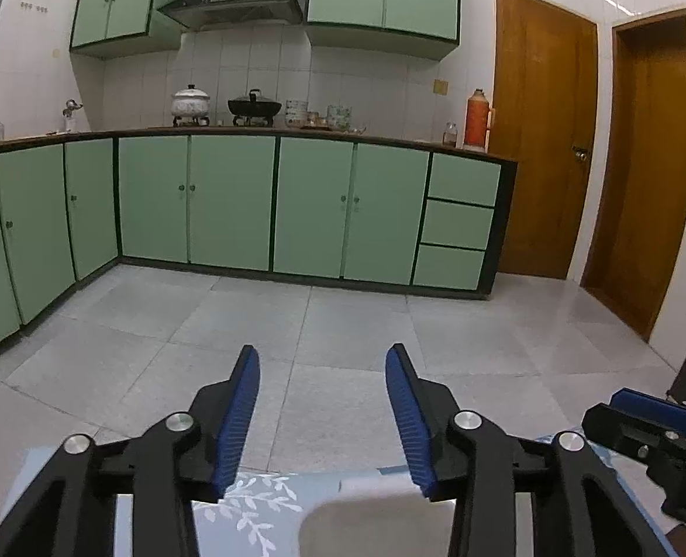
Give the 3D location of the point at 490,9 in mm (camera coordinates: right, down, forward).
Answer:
(1008, -1735, 1704)

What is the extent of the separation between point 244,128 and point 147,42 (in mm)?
992

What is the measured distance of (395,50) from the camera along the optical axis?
5.876ft

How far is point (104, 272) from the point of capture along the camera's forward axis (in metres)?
1.683

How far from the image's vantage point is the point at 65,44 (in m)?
1.358

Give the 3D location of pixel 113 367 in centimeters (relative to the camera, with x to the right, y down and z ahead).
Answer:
(-78.6, 32.2, 103.1)

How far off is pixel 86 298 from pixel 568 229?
10.136 feet

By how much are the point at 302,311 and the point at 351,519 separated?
147.8 cm

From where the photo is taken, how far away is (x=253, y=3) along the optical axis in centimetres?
142.2

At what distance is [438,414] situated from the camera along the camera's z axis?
3.70 inches

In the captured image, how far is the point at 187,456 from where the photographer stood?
0.075m

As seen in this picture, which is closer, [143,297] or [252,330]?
[252,330]

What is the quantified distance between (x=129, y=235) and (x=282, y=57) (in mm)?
1416

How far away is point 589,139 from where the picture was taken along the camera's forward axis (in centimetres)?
201.8

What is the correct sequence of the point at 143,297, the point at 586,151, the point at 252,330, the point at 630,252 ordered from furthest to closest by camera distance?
the point at 586,151
the point at 630,252
the point at 143,297
the point at 252,330

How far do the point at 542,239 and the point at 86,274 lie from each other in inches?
114.02

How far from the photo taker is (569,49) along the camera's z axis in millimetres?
1766

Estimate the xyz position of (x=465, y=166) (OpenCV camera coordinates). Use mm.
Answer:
(604, -535, 1615)

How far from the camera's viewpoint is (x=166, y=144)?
1587 mm

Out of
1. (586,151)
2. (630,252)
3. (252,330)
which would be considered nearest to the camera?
(252,330)

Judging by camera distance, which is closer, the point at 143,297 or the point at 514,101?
the point at 143,297

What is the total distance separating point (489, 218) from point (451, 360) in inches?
31.19

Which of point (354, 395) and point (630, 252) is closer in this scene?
point (354, 395)
